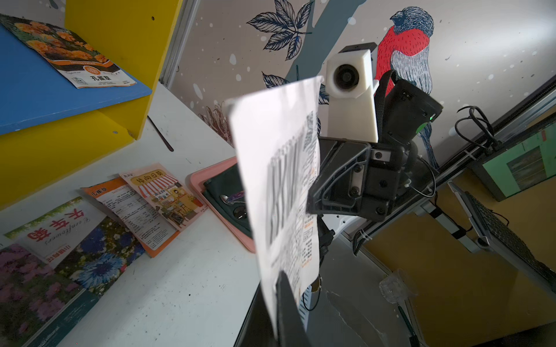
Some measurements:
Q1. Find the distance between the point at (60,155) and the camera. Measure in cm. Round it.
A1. 37 cm

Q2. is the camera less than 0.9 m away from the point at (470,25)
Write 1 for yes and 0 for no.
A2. 1

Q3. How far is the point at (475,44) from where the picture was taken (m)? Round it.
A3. 0.52 m

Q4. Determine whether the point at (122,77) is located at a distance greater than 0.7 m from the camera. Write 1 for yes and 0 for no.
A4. 0

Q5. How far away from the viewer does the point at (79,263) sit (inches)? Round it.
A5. 11 in

